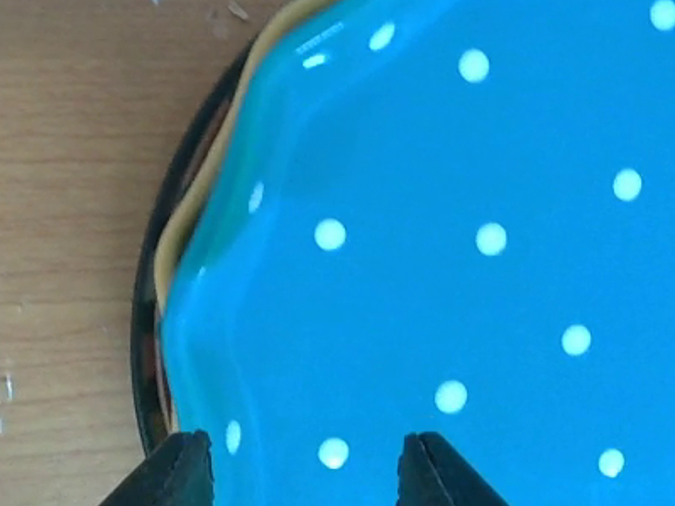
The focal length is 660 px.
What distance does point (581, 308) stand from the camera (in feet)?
0.52

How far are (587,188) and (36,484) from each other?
0.17 meters

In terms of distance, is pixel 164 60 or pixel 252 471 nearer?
pixel 252 471

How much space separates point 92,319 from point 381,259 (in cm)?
8.6

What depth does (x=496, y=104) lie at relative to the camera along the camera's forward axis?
0.478ft

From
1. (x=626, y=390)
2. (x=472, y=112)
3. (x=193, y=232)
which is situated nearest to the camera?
(x=193, y=232)

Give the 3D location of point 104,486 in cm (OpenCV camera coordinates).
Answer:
(-6.8, 6.7, 18.9)

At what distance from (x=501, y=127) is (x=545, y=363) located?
2.18 inches

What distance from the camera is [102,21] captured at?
0.548 ft

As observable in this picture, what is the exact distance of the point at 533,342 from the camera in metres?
0.16

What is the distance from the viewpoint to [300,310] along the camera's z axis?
14.2 centimetres

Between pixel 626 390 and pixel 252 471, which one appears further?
pixel 626 390

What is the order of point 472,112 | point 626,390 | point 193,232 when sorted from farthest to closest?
1. point 626,390
2. point 472,112
3. point 193,232

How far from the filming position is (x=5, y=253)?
0.17m

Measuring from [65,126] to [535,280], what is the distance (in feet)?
0.41

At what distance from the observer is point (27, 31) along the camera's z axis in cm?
16.3

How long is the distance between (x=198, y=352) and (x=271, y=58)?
0.06 metres

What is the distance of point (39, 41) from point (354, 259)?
0.10 metres

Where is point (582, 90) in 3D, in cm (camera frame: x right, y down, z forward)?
(5.5, -3.7, 15.1)

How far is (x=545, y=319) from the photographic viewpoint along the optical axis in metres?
0.16

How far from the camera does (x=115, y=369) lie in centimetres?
18.4

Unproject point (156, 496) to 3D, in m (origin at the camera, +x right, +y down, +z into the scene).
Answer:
(-0.020, 0.027, 0.072)
